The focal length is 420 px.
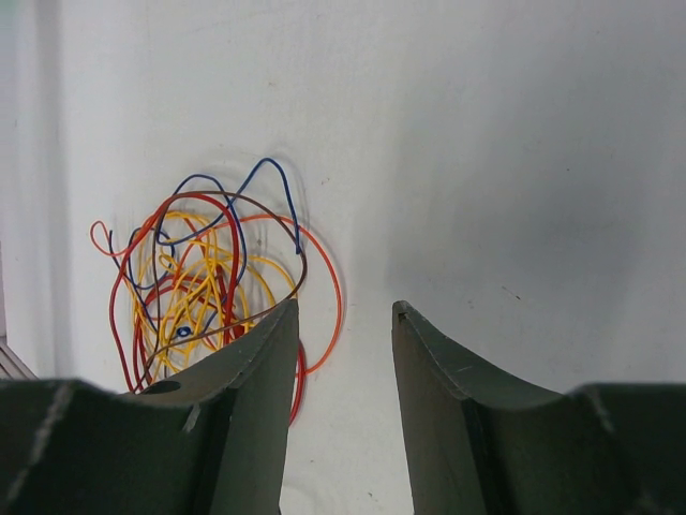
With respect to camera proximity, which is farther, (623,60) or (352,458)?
(352,458)

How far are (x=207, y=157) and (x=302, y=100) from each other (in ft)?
0.291

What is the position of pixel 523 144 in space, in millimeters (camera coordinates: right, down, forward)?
(63, -41, 149)

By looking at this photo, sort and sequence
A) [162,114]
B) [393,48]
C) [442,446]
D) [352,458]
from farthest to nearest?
[162,114], [352,458], [393,48], [442,446]

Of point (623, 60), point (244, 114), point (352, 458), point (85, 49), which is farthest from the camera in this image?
point (85, 49)

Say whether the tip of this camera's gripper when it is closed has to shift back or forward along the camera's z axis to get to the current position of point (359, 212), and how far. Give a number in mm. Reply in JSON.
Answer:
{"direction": "forward", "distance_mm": 47}

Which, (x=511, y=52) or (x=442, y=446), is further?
(x=511, y=52)

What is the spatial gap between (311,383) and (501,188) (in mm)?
140

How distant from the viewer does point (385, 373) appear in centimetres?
19.5

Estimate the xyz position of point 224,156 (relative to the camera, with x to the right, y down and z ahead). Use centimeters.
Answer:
(-7.6, -6.4, 25.7)

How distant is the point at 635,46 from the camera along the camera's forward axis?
0.126 meters

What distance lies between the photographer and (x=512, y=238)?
154mm

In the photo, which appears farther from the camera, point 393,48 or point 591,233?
point 393,48

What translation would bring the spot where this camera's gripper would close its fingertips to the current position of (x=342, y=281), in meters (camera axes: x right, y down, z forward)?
(-0.001, -0.006, 0.057)

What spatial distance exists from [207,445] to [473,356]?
0.060 metres

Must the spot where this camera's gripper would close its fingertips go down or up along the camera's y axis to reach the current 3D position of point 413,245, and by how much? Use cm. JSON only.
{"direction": "up", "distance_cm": 2.3}

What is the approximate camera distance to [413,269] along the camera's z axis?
7.14 inches

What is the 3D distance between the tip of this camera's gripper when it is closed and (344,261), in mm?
57

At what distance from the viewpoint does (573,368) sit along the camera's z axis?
0.474ft

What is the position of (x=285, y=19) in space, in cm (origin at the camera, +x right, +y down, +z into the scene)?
(-3.2, -12.4, 21.5)

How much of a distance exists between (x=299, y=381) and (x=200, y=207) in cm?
13.0

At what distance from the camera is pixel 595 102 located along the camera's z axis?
13.4 centimetres

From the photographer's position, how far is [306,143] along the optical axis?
21.4 cm

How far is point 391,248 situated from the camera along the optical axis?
0.614 feet

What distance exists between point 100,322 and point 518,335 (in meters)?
0.393

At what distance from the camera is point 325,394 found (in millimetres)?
220

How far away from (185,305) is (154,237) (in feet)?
0.191
